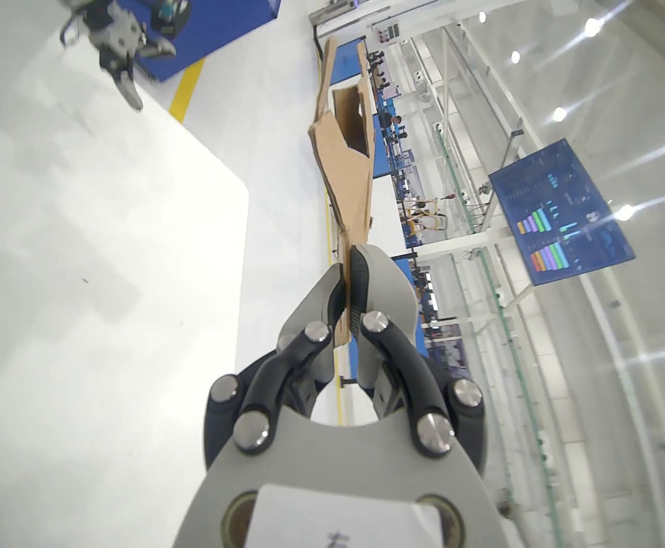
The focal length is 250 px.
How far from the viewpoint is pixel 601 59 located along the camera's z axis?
312.9 centimetres

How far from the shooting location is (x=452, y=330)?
5.493 metres

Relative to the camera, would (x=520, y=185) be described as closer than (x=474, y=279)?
Yes

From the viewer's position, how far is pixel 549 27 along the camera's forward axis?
11.919 feet

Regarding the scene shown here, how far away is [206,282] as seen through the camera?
0.670m

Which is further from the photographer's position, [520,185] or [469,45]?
[469,45]

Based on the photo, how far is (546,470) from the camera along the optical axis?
423.4cm

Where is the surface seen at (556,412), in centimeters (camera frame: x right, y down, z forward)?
(392.6, 273.1, 436.1)

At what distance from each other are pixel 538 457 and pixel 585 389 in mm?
1578

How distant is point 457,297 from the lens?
18.176 feet

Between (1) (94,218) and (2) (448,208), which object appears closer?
(1) (94,218)

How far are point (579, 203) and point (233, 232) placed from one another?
372.8 cm

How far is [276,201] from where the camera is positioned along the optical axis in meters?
2.646

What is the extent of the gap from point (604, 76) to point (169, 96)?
207.19 inches

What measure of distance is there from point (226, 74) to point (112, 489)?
9.179ft

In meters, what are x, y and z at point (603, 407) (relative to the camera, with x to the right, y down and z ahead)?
(4.272, 2.370, 3.795)

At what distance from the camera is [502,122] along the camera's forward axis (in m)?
4.577
